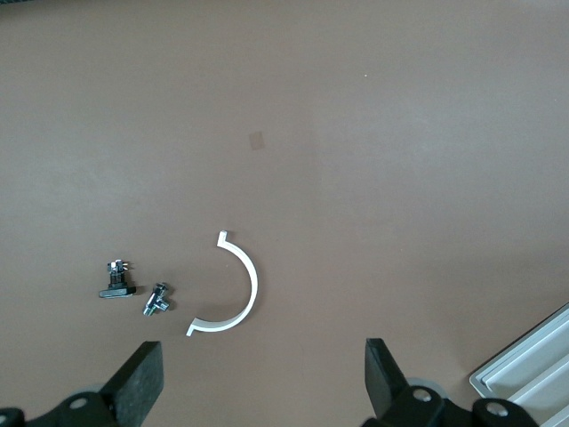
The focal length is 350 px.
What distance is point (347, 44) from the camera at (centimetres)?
58.1

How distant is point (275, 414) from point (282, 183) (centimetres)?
42.2

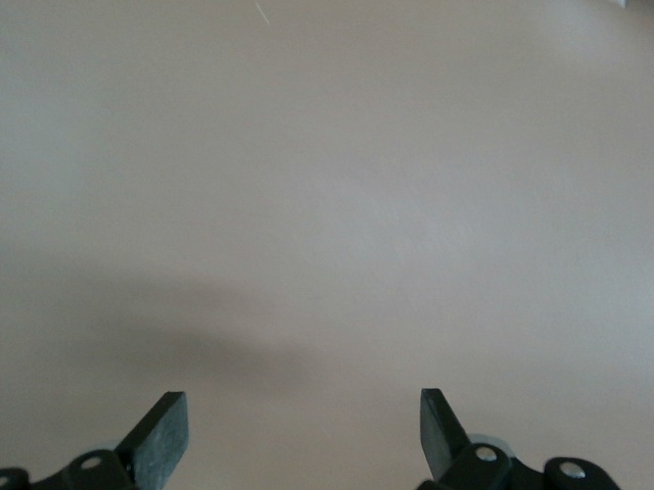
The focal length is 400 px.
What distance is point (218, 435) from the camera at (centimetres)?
36.3

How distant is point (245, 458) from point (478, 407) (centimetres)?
23.9

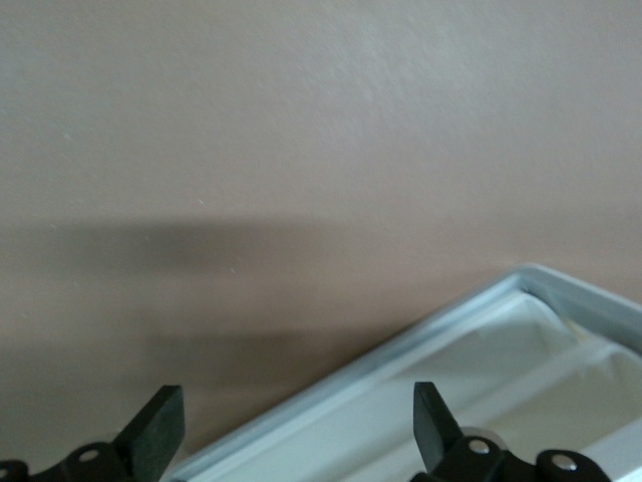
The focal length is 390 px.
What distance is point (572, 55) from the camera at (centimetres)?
22.5

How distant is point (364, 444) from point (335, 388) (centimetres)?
3.7

